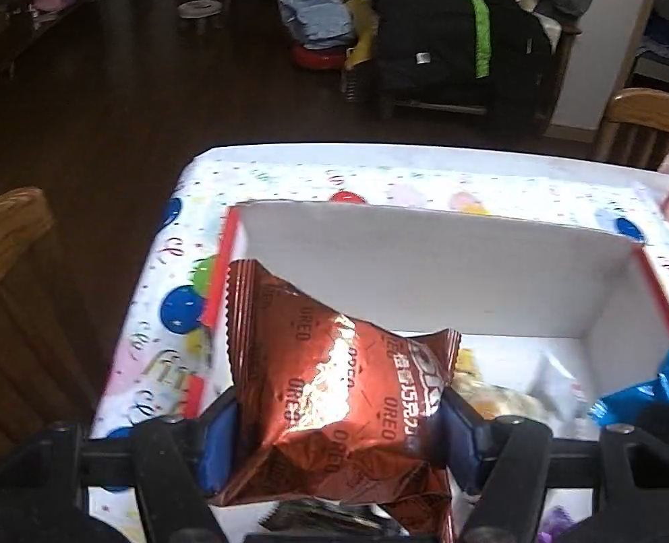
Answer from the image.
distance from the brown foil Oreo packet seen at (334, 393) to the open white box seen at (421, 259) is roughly 0.21 m
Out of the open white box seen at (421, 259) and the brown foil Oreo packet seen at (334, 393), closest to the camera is the brown foil Oreo packet.
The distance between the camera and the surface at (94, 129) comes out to 1.92 m.
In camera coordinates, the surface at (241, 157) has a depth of 0.52 m.
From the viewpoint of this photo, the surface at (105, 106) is 2.06 m away.
